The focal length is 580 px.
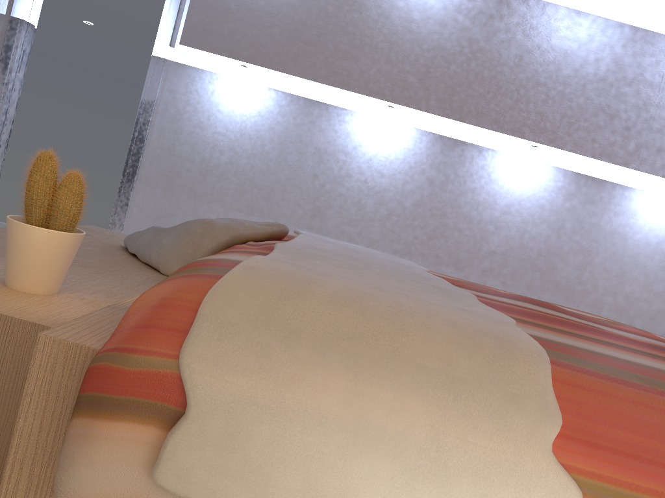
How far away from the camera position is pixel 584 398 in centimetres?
77

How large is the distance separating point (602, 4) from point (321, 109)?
1816 millimetres

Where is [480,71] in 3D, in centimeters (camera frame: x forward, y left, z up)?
(350, -90, 108)

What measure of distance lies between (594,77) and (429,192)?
3.94 ft

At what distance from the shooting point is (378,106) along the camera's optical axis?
3.71 m

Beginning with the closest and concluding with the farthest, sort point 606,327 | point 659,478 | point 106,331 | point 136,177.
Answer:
1. point 659,478
2. point 106,331
3. point 606,327
4. point 136,177

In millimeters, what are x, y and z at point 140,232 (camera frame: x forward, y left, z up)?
(1976, 659, 57)

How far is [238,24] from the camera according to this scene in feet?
11.4

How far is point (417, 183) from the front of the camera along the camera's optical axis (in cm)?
376

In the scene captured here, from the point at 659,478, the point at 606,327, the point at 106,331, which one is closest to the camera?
the point at 659,478

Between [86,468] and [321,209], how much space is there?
314cm

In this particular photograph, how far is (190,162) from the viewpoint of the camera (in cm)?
375

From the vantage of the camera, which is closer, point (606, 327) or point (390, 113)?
point (606, 327)

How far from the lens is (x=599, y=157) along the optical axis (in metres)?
3.53

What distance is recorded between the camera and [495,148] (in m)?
3.75

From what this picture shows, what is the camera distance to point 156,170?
3747 millimetres

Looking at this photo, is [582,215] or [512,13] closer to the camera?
[512,13]

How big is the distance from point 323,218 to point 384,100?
2.77 feet

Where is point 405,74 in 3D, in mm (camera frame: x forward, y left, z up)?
(3500, -444, 1060)

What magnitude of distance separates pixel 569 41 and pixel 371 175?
1.44 m

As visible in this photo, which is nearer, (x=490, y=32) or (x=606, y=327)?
(x=606, y=327)

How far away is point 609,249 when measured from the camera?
3784 millimetres

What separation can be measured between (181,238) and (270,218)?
2.02m
